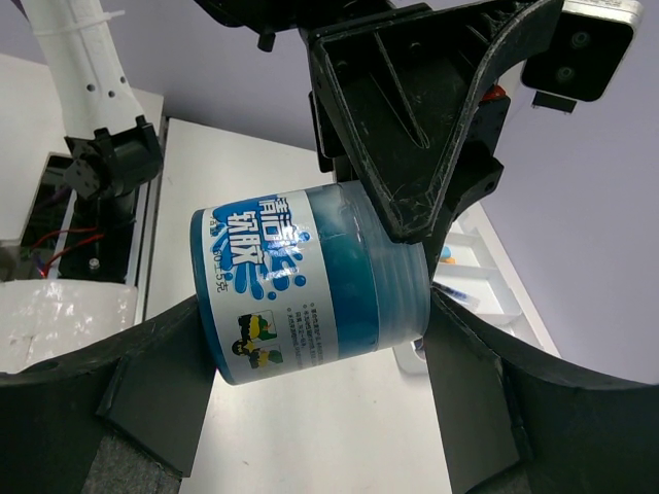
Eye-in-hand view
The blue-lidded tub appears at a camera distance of 11.8 centimeters.
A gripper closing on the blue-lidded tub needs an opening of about 6.8 centimeters.
